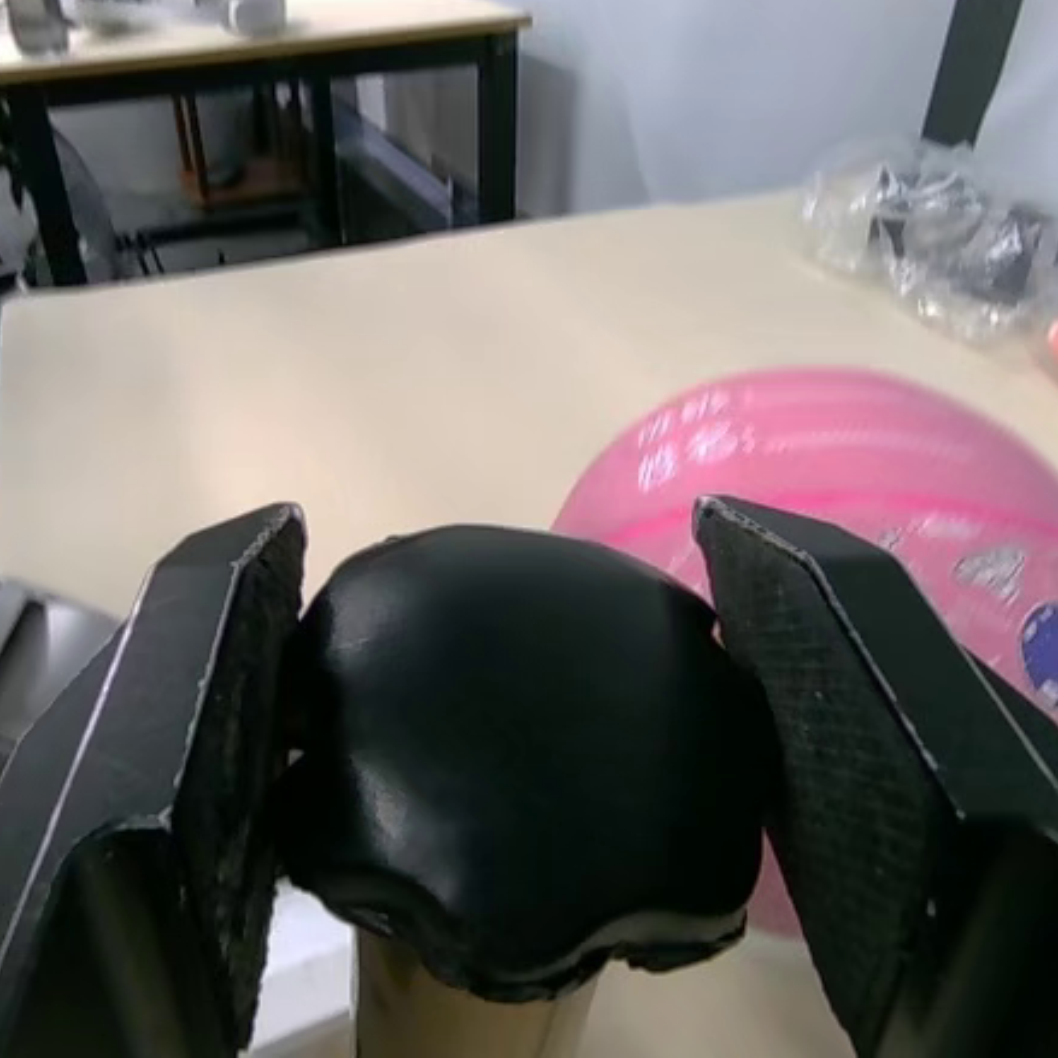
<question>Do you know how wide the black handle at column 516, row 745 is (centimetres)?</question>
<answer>About 3.9 centimetres</answer>
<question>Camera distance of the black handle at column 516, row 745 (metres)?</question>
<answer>About 0.072 metres</answer>
